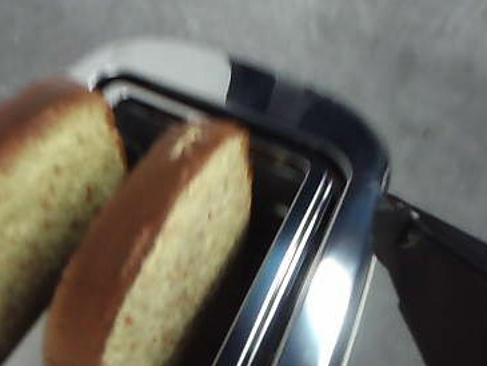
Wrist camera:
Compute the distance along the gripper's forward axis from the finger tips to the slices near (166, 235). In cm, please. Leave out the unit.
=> 3.5
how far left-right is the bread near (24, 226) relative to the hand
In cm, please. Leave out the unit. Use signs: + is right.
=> -5.1
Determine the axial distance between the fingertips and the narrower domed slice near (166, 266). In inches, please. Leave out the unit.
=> 1.5
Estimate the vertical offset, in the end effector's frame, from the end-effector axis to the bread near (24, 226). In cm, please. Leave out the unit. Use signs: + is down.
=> 4.3
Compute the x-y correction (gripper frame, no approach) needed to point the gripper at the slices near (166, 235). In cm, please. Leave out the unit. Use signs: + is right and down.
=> [-0.2, 2.8]
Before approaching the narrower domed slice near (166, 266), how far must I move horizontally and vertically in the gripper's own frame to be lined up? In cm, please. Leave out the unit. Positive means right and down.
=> [-0.2, 4.0]
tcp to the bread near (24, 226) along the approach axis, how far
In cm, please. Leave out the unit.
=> 6.4
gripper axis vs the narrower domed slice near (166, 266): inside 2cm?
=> No
